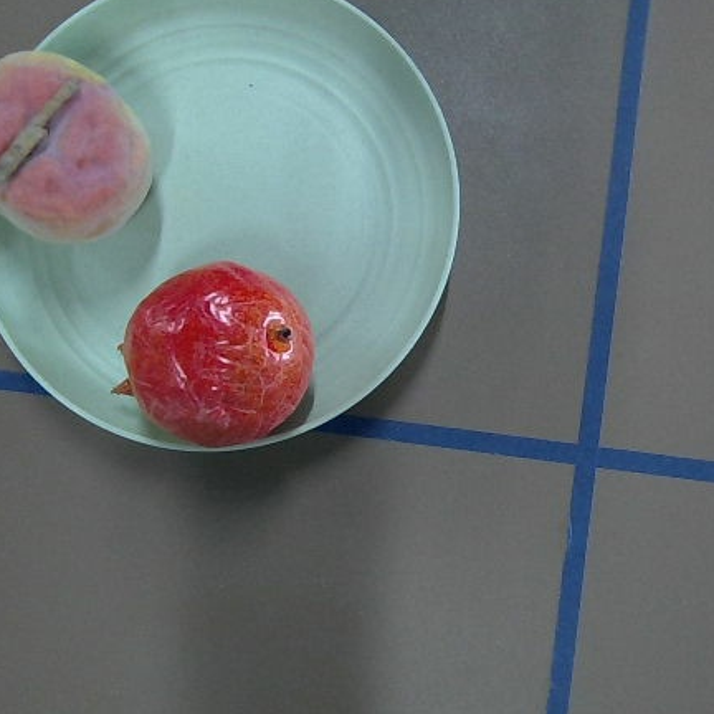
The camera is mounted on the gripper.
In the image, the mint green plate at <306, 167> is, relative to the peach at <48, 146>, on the right.
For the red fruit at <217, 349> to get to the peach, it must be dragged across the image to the left.
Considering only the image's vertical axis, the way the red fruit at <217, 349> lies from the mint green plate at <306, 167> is down.
